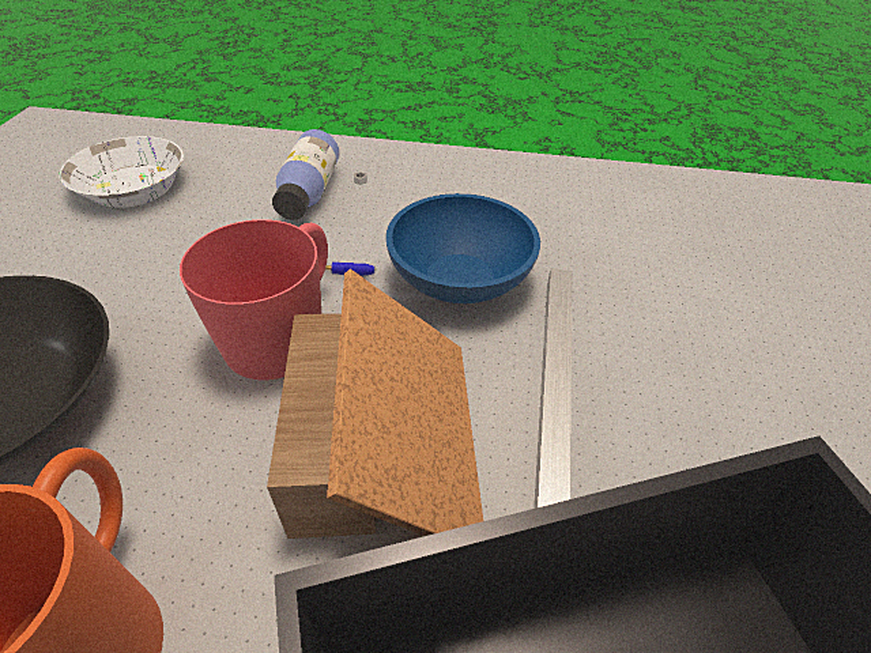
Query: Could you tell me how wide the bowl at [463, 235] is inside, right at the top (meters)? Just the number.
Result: 0.11
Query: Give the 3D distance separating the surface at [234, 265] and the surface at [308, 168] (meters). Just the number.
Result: 0.15
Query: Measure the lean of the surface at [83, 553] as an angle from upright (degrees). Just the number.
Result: 0
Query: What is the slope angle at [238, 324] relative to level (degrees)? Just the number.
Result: 86
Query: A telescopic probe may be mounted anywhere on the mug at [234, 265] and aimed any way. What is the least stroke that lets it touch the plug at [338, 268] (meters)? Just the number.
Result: 0.02
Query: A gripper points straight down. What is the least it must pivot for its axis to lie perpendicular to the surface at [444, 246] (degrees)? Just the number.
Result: 39
